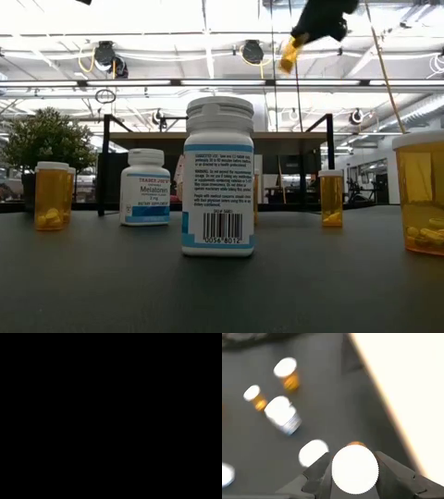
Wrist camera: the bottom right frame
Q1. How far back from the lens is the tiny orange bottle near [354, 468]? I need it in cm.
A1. 9.1 centimetres.

